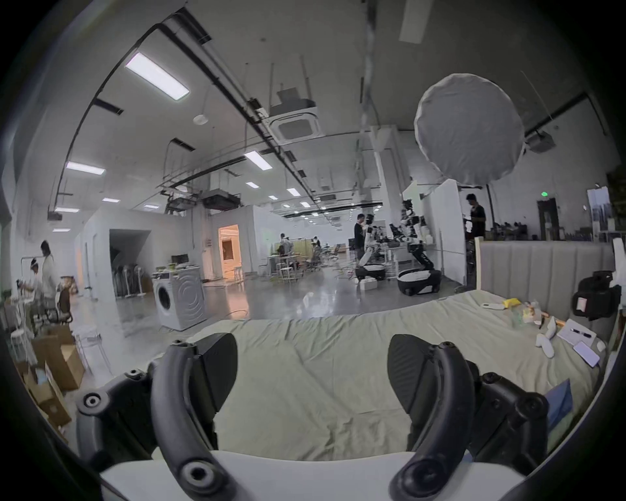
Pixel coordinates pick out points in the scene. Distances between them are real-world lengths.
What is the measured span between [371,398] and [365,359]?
0.698 ft

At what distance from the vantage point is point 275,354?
0.733m

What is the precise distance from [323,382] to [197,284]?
2565 mm

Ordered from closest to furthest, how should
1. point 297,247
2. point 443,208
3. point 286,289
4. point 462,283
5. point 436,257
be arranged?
point 462,283, point 443,208, point 436,257, point 286,289, point 297,247

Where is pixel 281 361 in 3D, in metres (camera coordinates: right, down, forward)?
(-0.132, 0.453, 0.668)

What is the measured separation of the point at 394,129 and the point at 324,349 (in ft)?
23.535

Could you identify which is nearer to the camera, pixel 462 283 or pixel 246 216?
pixel 462 283

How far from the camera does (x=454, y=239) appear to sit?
8.332ft

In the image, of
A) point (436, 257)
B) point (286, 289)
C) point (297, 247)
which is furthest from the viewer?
point (297, 247)

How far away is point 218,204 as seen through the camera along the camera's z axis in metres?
6.607

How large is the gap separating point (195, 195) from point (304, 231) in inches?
189.22

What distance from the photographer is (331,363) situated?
0.627 meters

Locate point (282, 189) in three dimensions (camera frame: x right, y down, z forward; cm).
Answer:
(-137.2, -275.8, 799.2)

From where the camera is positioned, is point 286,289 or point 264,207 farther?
point 264,207

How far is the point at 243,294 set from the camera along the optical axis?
14.262 feet

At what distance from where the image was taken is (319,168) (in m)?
8.011

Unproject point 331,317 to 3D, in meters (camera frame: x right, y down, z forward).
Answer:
(0.115, 0.417, 1.113)

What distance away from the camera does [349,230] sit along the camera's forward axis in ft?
24.496

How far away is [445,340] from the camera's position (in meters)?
0.591

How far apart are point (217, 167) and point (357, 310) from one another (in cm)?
538.3

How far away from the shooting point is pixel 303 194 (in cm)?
788.6

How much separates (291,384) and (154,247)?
7.356m

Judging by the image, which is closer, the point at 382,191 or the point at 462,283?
the point at 462,283
